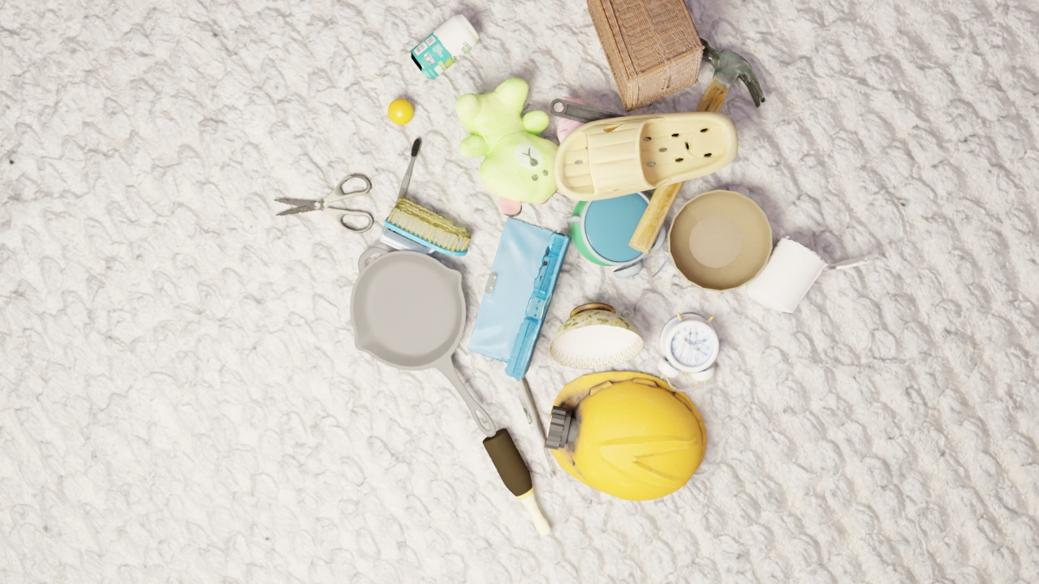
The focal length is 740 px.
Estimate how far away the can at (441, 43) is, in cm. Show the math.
Opposite edges: (418, 67), (472, 25)
Actual size ≈ 10.5 cm
Size in pixels = √((472 − 418)² + (67 − 25)²) = 68 px
Depth = focal length × actual size ÷ size in pixels = 740 × 10.5 ÷ 68 = 114.3 cm
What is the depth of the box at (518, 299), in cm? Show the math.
Opposite edges: (552, 230), (508, 374)
Actual size ≈ 23.3 cm
Size in pixels = √((552 − 508)² + (374 − 230)²) = 151 px
Depth = focal length × actual size ÷ size in pixels = 740 × 23.3 ÷ 151 = 114.2 cm
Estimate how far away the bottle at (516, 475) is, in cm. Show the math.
Opposite edges: (494, 435), (548, 535)
Actual size ≈ 18.3 cm
Size in pixels = √((548 − 494)² + (535 − 435)²) = 114 px
Depth = focal length × actual size ÷ size in pixels = 740 × 18.3 ÷ 114 = 118.8 cm
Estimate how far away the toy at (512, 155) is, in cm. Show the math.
Opposite edges: (462, 95), (516, 215)
Actual size ≈ 19.9 cm
Size in pixels = √((516 − 462)² + (215 − 95)²) = 132 px
Depth = focal length × actual size ÷ size in pixels = 740 × 19.9 ÷ 132 = 111.6 cm
